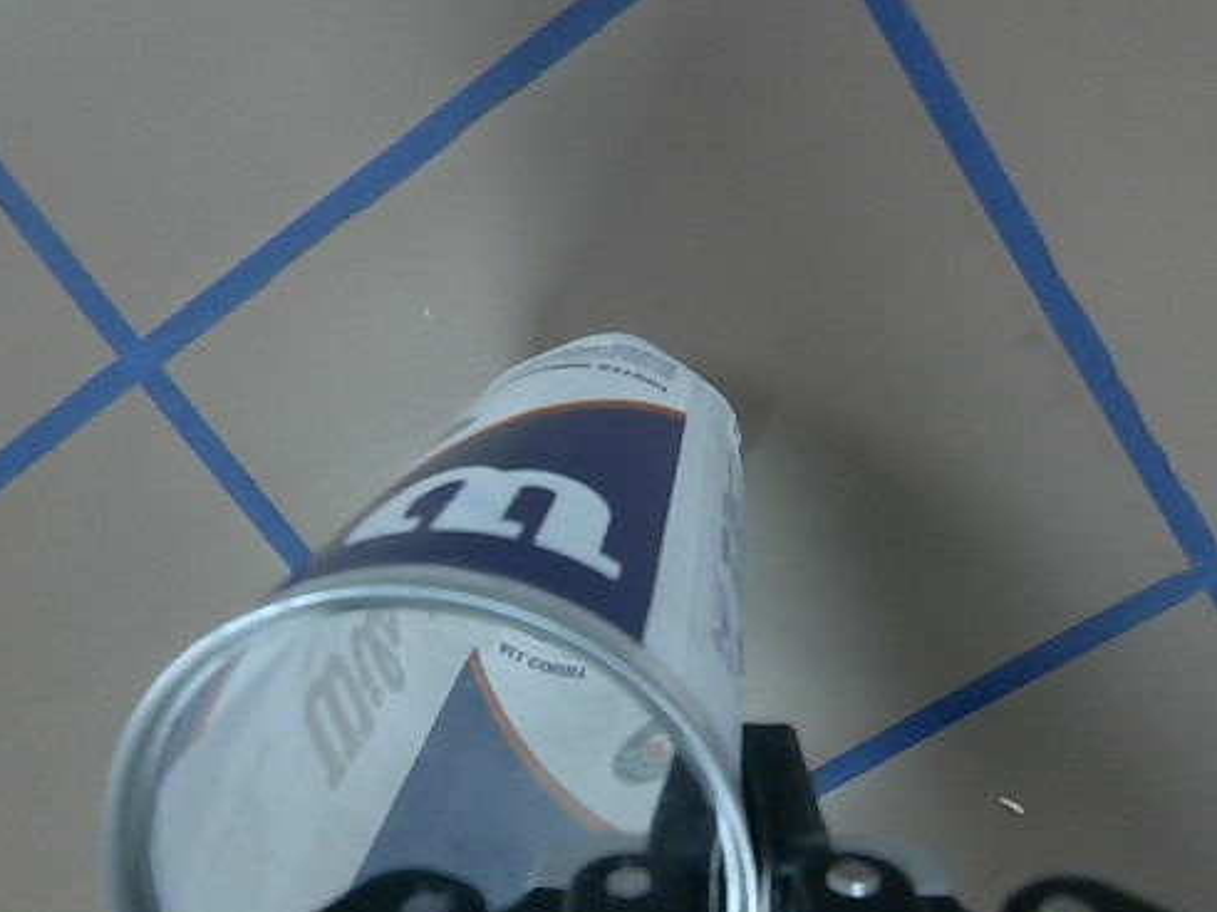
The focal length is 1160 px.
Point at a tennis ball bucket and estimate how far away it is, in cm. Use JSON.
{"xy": [469, 697], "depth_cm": 22.5}
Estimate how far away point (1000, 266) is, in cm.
33.2
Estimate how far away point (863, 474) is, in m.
0.355
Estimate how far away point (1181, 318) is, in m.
0.332
